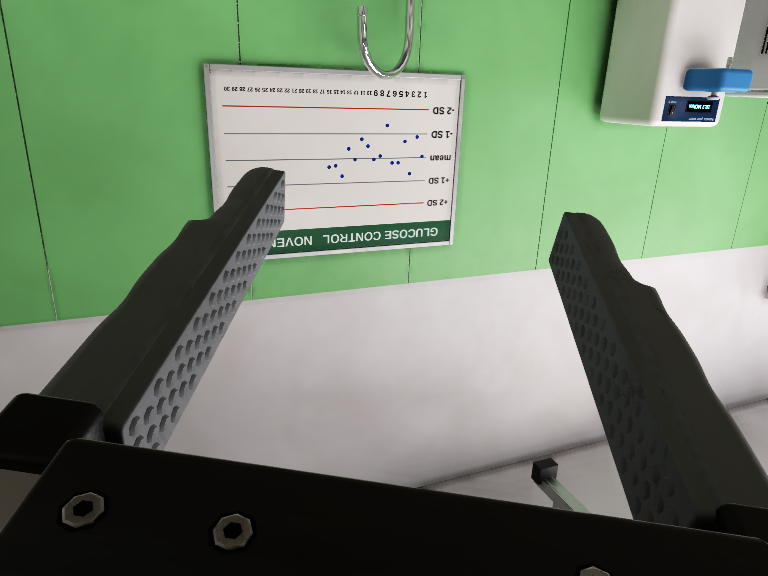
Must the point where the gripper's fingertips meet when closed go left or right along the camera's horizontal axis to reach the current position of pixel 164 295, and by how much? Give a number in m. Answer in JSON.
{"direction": "left", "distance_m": 0.052}

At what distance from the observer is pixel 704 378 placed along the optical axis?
10.3 centimetres

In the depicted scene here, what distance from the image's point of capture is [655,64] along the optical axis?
1583mm

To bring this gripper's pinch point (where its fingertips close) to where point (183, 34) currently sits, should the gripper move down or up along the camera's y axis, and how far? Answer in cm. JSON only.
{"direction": "up", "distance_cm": 57.6}

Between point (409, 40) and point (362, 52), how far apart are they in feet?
0.61

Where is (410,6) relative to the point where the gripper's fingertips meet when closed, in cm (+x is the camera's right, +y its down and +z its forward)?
(5.6, -69.1, 124.7)

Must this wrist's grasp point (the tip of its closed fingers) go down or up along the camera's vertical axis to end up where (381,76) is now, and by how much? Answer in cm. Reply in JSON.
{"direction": "up", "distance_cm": 50.3}

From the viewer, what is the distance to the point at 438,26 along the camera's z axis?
154.1 cm

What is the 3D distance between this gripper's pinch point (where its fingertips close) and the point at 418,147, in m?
1.51

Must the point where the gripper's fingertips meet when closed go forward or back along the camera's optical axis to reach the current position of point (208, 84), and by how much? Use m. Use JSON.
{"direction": "forward", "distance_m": 1.194}

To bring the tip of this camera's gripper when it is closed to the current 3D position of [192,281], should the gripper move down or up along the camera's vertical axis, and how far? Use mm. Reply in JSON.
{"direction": "down", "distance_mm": 20}

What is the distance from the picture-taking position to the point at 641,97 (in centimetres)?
163.9

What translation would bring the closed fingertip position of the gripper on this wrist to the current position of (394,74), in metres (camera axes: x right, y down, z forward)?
(0.016, -0.521, 1.252)

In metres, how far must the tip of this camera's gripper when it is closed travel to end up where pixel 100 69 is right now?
1.38

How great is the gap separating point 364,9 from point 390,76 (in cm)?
17.7

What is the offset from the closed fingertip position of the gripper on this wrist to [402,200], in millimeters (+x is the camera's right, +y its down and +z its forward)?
(44, -239, 1498)

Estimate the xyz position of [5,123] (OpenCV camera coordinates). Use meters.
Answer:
(-0.842, -0.366, 1.242)

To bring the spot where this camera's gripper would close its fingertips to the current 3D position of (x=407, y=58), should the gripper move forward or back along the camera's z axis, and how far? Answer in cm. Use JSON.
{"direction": "forward", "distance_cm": 127.9}

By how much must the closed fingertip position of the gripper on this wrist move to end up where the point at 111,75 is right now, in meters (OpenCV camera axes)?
(-0.639, -0.469, 1.122)
